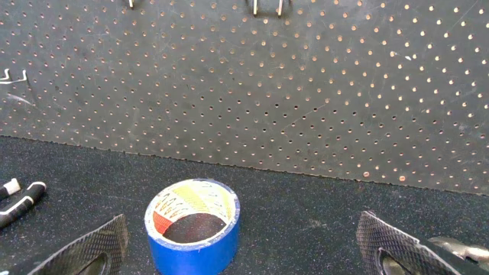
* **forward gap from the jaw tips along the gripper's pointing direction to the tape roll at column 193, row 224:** 133 mm
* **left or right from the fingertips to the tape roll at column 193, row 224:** left
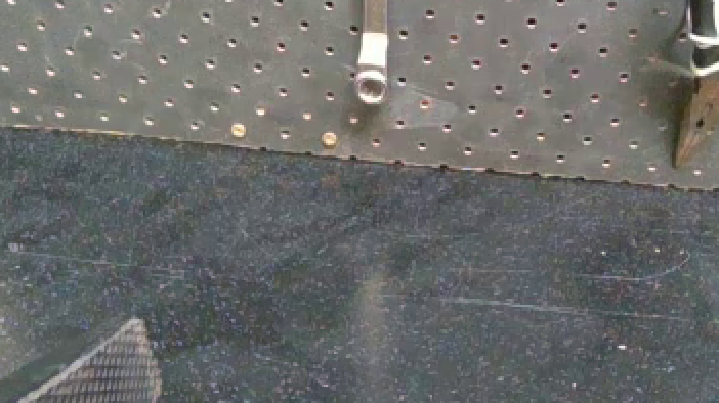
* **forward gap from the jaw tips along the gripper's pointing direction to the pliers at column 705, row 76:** 230 mm
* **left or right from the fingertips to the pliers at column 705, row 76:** right
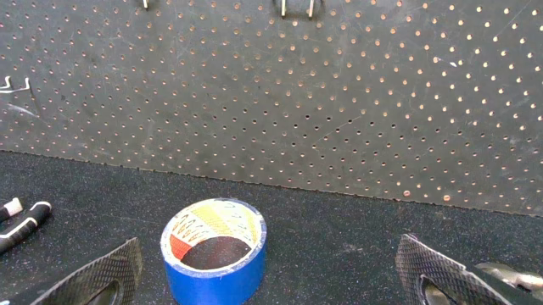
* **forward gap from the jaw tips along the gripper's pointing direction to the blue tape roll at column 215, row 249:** 133 mm
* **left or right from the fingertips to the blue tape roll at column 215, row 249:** left
